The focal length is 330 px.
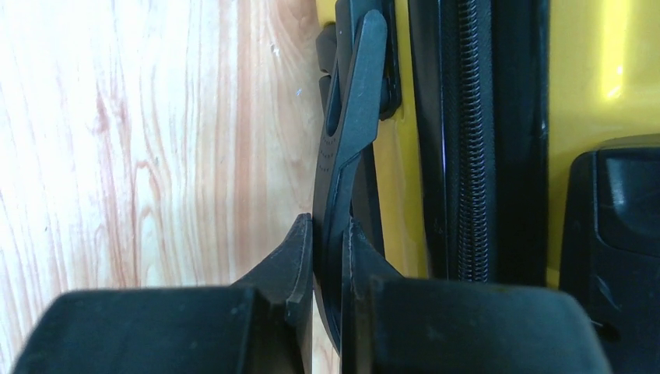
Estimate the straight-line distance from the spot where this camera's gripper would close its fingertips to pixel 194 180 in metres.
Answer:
0.08

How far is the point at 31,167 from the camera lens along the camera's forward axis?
0.479ft

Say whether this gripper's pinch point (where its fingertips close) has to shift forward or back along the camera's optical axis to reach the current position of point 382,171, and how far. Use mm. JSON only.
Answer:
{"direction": "back", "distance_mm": 24}

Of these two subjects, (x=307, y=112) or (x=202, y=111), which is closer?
(x=202, y=111)

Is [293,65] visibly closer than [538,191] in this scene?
No

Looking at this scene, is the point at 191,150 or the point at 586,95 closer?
the point at 586,95

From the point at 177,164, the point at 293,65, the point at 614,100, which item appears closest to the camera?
the point at 614,100

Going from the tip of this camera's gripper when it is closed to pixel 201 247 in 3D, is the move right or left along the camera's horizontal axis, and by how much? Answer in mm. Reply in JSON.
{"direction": "left", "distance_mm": 65}

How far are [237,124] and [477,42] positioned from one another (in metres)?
0.13

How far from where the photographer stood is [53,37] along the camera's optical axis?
0.14 metres

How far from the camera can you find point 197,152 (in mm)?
179

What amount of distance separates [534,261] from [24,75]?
0.21 meters

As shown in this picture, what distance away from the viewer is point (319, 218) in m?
0.12

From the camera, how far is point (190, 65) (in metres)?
0.17

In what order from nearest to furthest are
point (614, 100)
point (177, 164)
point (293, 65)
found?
1. point (614, 100)
2. point (177, 164)
3. point (293, 65)

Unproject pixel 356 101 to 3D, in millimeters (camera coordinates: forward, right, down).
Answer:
(112, 10, -28)

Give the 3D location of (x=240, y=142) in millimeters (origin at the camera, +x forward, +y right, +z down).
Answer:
(189, -49, -24)

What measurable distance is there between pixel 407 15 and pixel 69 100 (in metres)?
0.15

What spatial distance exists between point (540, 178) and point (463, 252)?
30mm

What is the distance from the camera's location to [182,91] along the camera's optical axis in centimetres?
17.0

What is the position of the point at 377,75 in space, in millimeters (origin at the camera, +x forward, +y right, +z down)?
(110, 17, -36)

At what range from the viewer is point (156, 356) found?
3.0 centimetres

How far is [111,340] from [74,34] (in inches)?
6.57

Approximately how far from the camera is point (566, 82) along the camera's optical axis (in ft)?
0.29

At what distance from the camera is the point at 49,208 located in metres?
0.15

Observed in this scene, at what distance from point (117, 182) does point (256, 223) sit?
0.08m

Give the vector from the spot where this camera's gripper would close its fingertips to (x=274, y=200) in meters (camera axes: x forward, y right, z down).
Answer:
(0.056, -0.026, -0.008)
